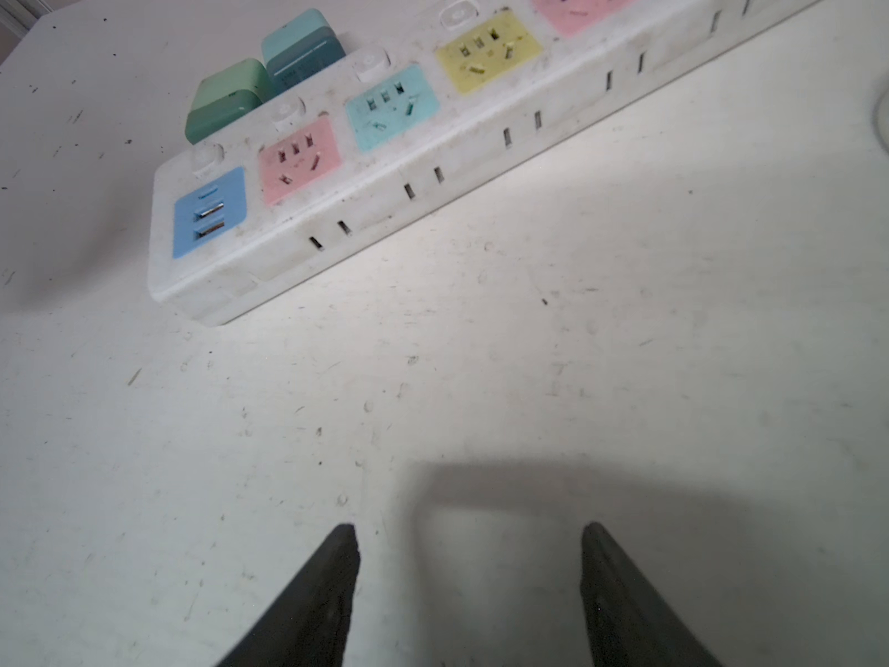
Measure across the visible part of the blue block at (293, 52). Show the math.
True span ≈ 3.9 cm
Edges: (266, 68), (332, 30)
Span in pixels = √((332 - 266)² + (68 - 30)²) = 76 px
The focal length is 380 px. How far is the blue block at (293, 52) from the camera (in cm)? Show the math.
Depth = focal length · true span / span in pixels = 380 · 3.9 / 76 = 19.5 cm
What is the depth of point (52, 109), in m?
0.33
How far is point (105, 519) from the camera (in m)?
0.14
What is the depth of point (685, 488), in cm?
9.9
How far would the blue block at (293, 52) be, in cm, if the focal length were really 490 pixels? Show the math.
Depth = focal length · true span / span in pixels = 490 · 3.9 / 76 = 25.1 cm
